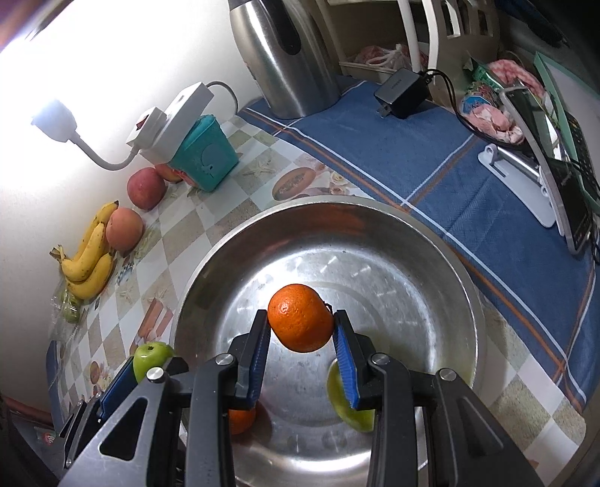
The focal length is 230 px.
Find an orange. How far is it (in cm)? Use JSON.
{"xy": [300, 320], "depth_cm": 10.0}
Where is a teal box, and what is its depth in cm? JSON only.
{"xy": [205, 156], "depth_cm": 25.2}
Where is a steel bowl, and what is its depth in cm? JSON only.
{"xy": [371, 261], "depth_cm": 17.3}
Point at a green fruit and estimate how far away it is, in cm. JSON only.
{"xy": [153, 354], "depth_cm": 11.2}
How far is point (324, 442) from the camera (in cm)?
12.5
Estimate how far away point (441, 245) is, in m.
0.127
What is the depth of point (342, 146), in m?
0.245
